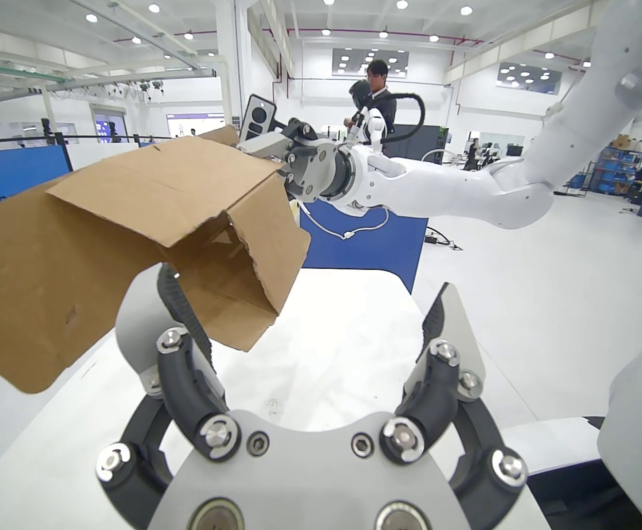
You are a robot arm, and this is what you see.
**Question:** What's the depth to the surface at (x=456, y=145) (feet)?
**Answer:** Somewhere near 21.0 ft.

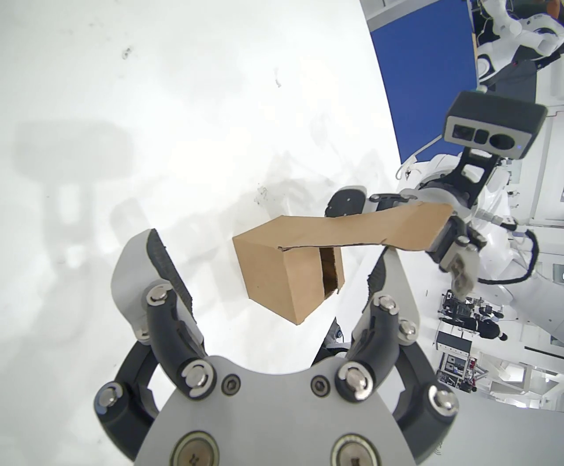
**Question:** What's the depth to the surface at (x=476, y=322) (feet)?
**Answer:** Somewhere near 13.5 ft.

